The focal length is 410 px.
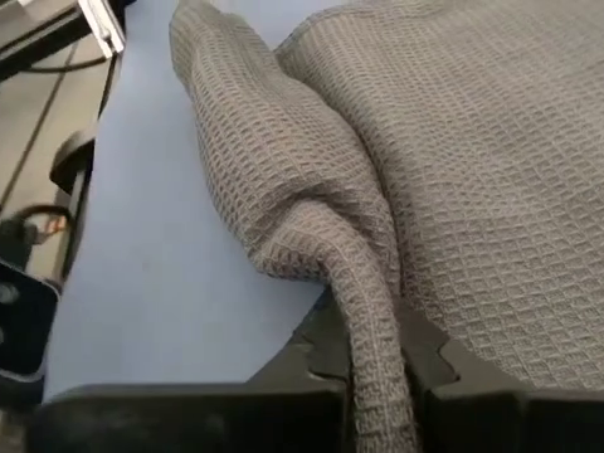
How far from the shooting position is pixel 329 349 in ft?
0.23

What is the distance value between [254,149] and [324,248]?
0.119 feet

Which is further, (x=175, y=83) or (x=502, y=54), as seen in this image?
(x=175, y=83)

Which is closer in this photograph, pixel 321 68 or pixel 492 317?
pixel 492 317

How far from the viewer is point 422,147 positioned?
142 mm

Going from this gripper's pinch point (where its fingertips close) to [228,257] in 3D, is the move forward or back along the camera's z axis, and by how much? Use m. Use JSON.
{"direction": "forward", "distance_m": 0.045}

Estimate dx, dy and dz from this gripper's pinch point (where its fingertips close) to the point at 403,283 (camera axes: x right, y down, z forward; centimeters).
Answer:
(1.3, -0.2, 1.1)

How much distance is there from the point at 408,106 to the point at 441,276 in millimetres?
75

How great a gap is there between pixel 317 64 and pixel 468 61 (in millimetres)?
66

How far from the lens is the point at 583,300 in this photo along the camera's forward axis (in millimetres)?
101

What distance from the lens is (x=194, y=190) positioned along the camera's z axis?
187mm

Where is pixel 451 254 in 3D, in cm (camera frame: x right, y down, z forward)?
(4.4, 0.8, 11.7)

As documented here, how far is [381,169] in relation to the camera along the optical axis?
144mm

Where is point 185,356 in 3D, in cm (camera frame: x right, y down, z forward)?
(-3.8, 4.2, 13.4)

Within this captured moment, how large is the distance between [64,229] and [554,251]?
0.731ft

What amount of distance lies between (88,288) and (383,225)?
0.13m

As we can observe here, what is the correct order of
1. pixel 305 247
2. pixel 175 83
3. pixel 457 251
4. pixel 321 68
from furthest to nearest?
pixel 175 83
pixel 321 68
pixel 457 251
pixel 305 247

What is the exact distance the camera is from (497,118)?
0.473 feet

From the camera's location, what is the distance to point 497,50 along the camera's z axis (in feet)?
0.55

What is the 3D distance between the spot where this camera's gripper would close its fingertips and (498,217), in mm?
50

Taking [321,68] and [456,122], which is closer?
[456,122]

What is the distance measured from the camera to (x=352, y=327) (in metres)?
0.08

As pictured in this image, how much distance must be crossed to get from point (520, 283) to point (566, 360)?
2.2 centimetres

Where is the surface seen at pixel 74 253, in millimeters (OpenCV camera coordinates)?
(-109, 13, 201)

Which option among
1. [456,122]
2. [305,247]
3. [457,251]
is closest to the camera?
[305,247]

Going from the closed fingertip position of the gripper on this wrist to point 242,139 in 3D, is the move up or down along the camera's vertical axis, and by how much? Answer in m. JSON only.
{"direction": "up", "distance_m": 0.043}

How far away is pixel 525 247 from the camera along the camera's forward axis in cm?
11.2
